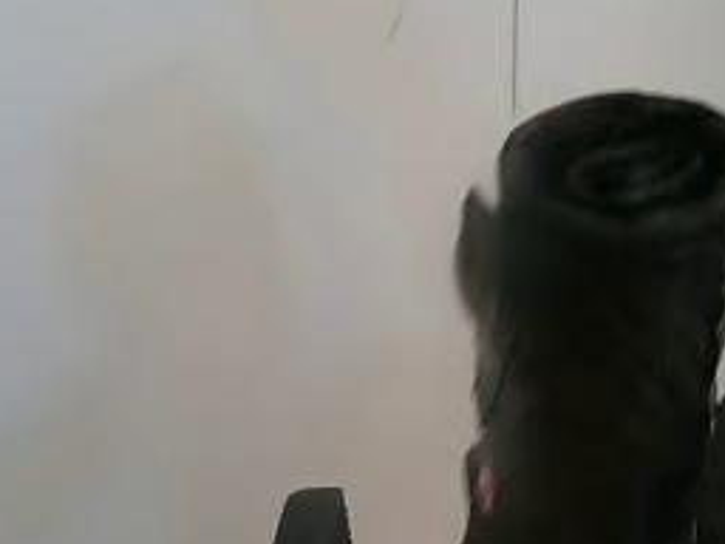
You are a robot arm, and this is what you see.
From where the picture was taken, pixel column 69, row 528 is about 26 cm away.
In this image, the depth of pixel column 361, row 182 is roughly 34 cm.
The distance from the camera to pixel column 270, row 485 comes out to 32 cm.
Looking through the camera, pixel column 140, row 321 is about 27 cm away.
From where the picture was taken, pixel column 77, row 525 is about 26 cm away.
From the lens, pixel column 227, row 304 is about 30 cm away.
The distance between the lens and pixel column 188, row 392 is 29 cm.
